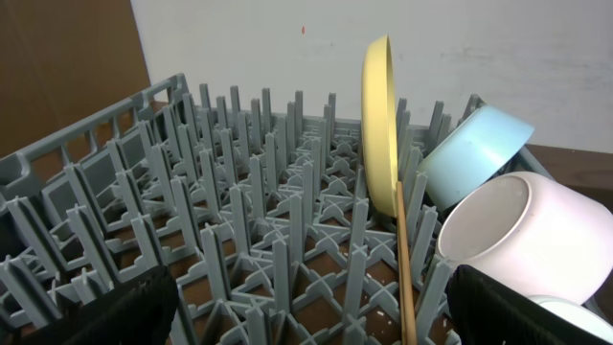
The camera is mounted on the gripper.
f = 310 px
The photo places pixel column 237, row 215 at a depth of 276 mm.
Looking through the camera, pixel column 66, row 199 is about 330 mm away.
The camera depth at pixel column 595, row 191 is 429 mm.
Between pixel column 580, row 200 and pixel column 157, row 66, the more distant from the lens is pixel column 157, row 66.
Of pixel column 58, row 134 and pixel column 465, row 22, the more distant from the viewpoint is pixel column 465, row 22.
